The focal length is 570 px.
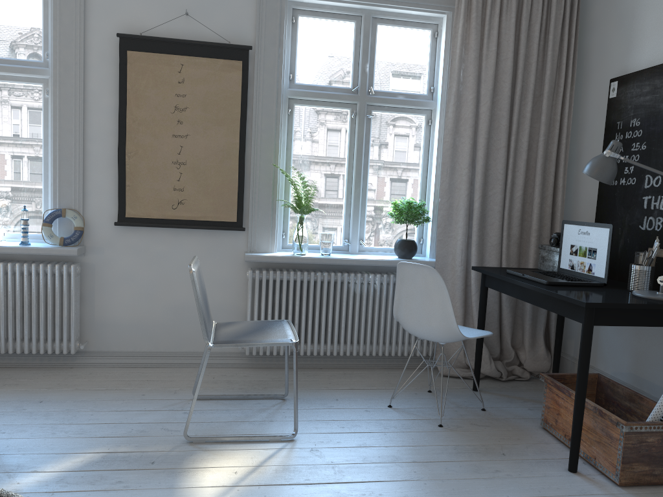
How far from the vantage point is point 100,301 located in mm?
3581

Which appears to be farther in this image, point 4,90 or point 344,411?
point 4,90

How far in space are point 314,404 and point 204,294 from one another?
869mm

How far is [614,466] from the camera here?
2.40 metres

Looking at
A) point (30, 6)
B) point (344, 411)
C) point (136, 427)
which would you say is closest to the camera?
point (136, 427)

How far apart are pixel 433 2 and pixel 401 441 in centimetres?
271

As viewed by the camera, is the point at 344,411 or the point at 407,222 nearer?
the point at 344,411

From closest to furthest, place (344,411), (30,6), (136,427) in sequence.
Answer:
(136,427), (344,411), (30,6)

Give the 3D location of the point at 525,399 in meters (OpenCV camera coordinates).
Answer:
(1.15, 0.83, 3.40)

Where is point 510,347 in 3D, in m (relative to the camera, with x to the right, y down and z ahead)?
(1.16, 0.58, 3.72)

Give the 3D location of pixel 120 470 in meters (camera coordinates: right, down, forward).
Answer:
(-0.85, 0.85, 2.29)

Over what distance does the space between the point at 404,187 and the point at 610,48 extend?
1503mm

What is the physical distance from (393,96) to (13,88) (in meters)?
2.36

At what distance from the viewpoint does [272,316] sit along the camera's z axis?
3.77m

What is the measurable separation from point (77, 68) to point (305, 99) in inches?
54.3

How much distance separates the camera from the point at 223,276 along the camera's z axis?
369cm

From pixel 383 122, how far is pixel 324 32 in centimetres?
70

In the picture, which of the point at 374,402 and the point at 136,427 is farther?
the point at 374,402

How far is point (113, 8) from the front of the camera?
340 centimetres

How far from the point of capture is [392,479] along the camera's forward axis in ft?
7.69

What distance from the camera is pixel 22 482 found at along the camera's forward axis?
2.17 metres

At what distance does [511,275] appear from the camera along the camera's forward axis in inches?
123

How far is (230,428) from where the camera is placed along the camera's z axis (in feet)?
9.06
